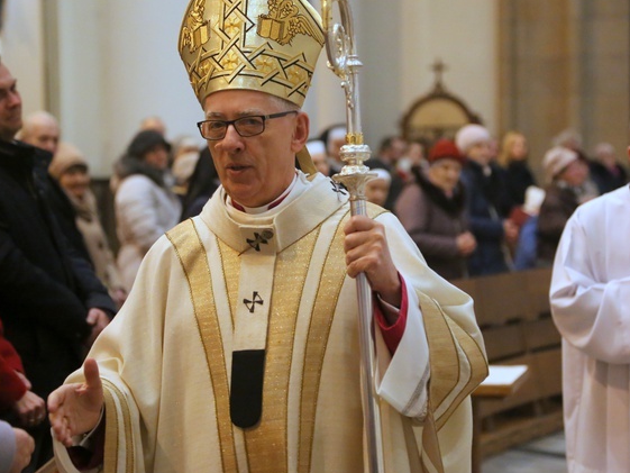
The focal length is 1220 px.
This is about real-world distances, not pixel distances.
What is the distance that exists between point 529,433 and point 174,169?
125 inches

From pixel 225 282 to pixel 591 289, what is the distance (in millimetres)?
2175

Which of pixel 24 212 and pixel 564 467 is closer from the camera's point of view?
pixel 24 212

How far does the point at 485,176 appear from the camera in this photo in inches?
396

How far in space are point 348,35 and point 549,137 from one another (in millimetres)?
13946

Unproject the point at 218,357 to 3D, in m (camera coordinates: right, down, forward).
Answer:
(-0.25, 0.32, 3.23)

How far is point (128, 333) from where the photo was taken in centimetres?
329

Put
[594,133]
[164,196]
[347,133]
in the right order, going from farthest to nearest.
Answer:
[594,133]
[164,196]
[347,133]

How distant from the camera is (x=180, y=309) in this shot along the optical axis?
3.31m

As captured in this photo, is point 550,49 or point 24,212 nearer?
point 24,212

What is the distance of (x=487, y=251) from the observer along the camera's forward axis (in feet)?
30.6

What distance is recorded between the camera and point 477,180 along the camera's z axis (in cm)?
982

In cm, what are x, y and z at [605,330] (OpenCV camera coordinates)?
(117, 38, 489)

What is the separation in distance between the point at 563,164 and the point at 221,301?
5.84 metres

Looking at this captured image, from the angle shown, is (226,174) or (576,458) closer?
(226,174)

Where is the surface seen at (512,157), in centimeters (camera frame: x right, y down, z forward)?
(199, -79, 1228)

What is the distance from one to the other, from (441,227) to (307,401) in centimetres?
495

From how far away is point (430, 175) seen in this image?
8175mm

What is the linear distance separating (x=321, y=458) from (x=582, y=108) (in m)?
14.0

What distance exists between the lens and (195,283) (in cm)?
334

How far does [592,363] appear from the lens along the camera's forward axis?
201 inches

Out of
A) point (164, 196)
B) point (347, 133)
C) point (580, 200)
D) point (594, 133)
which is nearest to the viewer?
point (347, 133)

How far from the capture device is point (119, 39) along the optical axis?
1089 cm
